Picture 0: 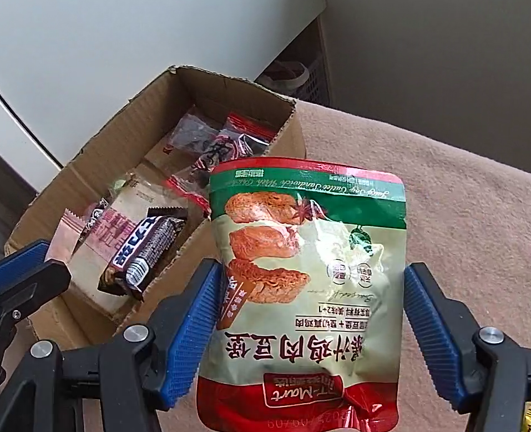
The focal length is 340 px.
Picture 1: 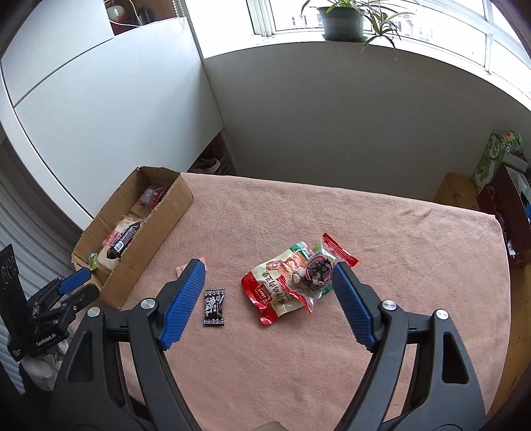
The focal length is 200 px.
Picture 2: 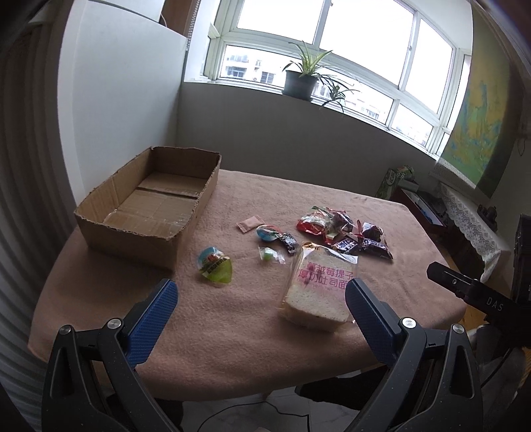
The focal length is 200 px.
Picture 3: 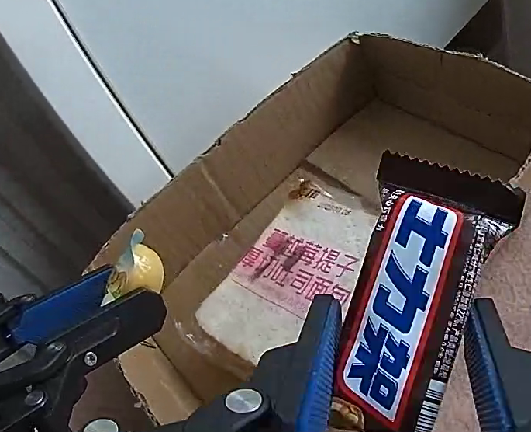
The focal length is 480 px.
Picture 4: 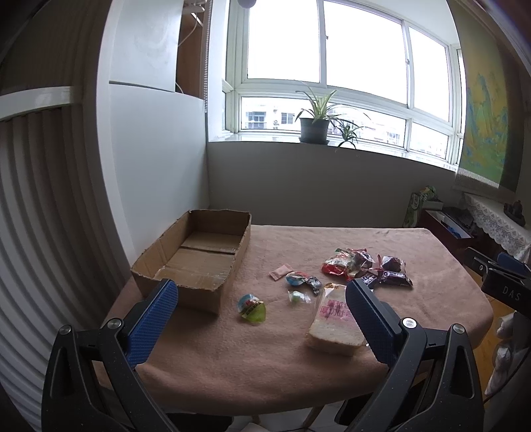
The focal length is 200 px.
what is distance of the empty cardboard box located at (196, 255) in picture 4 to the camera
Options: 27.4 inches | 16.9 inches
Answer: 16.9 inches
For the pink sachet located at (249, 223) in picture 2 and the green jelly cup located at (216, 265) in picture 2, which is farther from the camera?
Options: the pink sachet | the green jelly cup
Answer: the pink sachet
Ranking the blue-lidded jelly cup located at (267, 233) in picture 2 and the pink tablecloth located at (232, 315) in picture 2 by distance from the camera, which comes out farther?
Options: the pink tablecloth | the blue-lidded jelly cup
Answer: the blue-lidded jelly cup
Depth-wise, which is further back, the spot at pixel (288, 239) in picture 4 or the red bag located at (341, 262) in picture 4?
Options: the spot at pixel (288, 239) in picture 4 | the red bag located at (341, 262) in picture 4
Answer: the spot at pixel (288, 239) in picture 4
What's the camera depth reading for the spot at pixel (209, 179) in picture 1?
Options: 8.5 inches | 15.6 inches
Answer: 15.6 inches
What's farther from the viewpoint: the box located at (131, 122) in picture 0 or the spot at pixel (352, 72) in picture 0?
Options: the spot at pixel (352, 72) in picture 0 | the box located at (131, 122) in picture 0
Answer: the spot at pixel (352, 72) in picture 0
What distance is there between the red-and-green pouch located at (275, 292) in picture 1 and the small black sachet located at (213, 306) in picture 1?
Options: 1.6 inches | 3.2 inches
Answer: 3.2 inches
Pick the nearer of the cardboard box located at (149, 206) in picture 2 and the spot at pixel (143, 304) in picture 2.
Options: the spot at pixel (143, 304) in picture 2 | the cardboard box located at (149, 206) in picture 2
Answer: the spot at pixel (143, 304) in picture 2
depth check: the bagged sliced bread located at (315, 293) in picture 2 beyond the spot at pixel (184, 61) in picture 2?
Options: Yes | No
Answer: No
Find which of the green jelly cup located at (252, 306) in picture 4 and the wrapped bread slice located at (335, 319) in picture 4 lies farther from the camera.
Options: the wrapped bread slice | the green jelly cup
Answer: the green jelly cup
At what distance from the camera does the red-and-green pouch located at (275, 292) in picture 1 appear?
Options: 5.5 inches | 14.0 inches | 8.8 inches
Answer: 8.8 inches
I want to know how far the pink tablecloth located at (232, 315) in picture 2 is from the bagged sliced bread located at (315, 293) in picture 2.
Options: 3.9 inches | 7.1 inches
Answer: 3.9 inches
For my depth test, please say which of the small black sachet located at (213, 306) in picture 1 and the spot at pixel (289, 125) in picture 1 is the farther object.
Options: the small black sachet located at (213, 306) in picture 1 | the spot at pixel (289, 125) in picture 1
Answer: the spot at pixel (289, 125) in picture 1
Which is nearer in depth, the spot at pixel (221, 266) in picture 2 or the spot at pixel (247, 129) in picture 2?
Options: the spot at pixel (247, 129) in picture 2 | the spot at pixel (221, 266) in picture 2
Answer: the spot at pixel (221, 266) in picture 2
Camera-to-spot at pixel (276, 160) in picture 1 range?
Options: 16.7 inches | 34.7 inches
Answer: 34.7 inches
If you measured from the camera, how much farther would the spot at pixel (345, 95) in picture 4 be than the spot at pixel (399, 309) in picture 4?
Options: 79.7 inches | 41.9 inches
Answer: 41.9 inches
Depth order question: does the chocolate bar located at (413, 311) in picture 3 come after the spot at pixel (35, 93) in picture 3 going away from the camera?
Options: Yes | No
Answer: No
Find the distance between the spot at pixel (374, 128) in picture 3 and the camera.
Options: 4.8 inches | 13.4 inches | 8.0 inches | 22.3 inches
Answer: 13.4 inches
